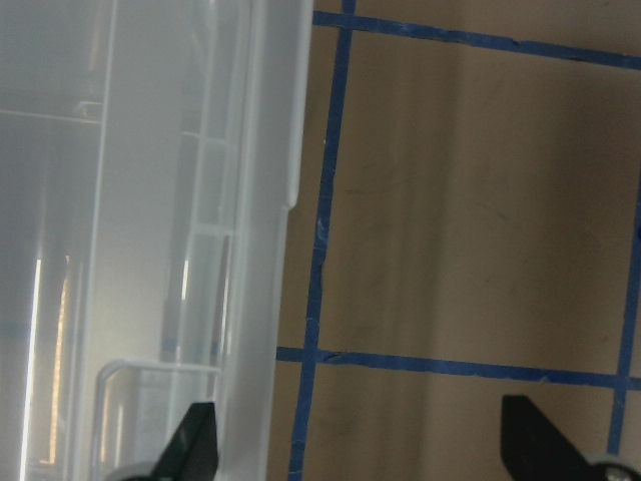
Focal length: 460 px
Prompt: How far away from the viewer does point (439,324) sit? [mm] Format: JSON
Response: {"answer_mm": 338}

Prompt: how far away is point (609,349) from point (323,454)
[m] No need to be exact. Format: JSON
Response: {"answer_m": 0.23}

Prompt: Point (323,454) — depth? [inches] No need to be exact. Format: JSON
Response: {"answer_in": 13}

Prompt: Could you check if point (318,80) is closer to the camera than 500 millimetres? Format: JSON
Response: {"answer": true}

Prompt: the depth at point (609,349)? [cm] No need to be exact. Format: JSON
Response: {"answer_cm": 35}

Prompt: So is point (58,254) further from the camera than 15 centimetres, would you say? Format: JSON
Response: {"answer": true}

